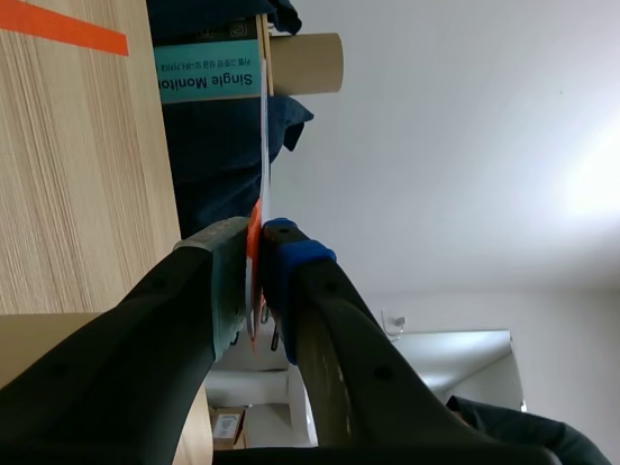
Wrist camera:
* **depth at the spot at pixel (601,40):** 40.1 in.
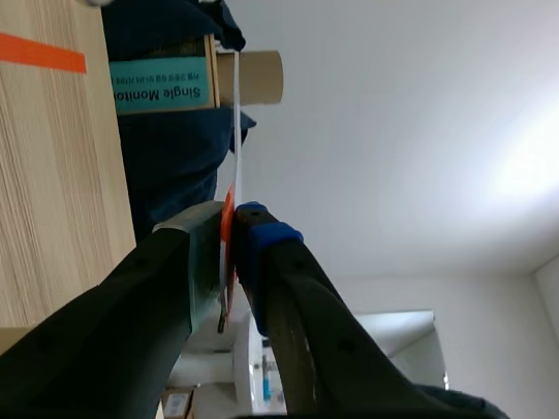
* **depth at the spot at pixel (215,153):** 22.5 in.
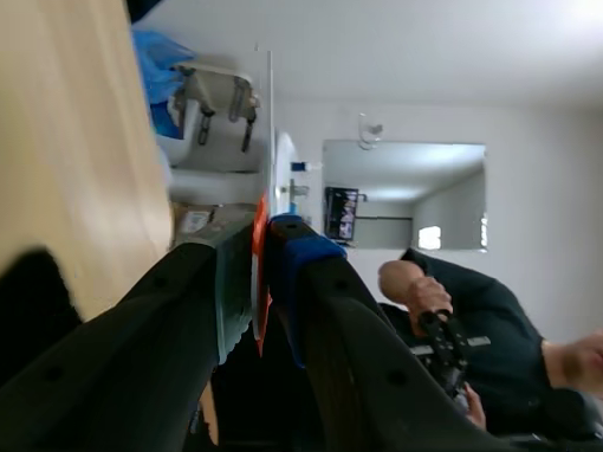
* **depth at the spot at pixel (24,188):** 6.6 in.
